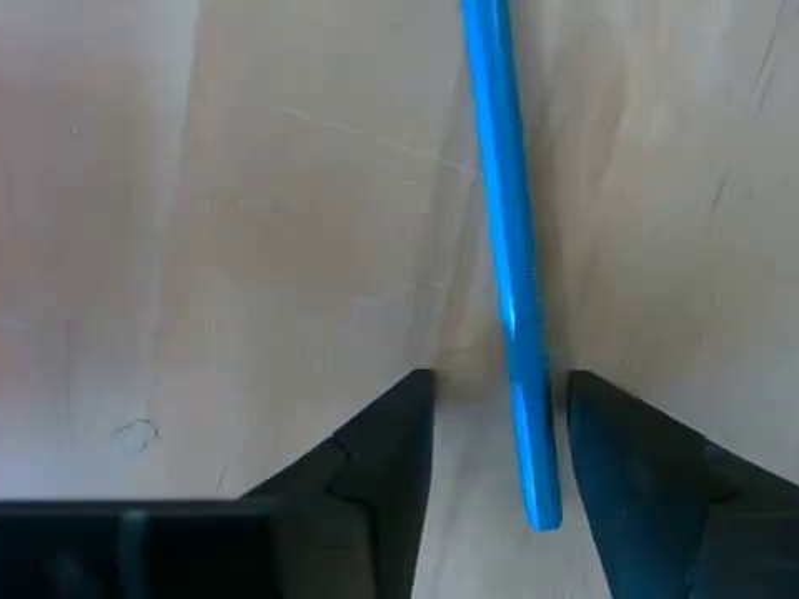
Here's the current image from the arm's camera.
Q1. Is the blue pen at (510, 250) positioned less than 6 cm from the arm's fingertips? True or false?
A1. true

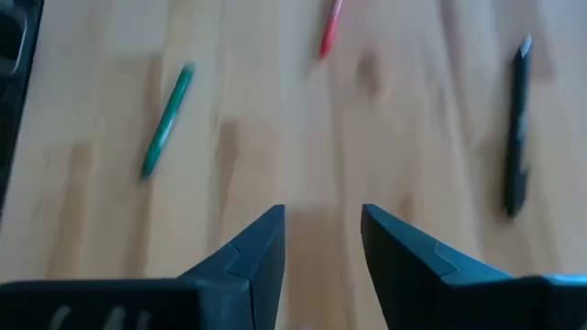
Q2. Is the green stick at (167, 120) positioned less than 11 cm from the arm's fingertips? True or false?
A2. false

